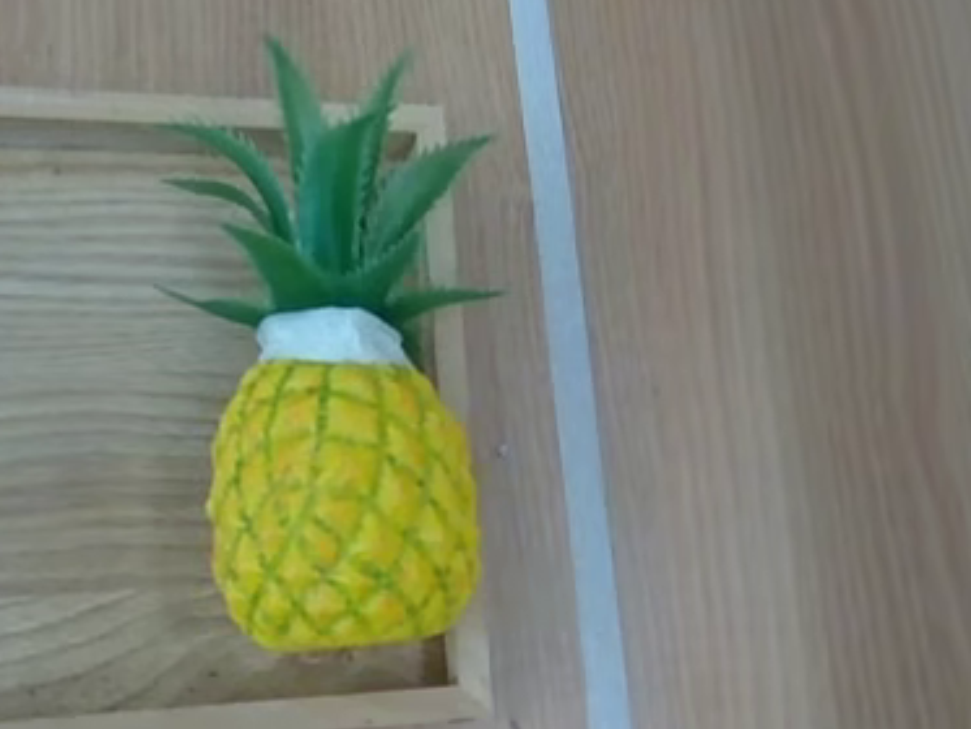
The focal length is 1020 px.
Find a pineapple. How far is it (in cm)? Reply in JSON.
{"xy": [344, 480], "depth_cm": 20.4}
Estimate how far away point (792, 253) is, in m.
0.312
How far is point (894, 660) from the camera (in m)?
0.296
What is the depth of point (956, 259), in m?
0.325
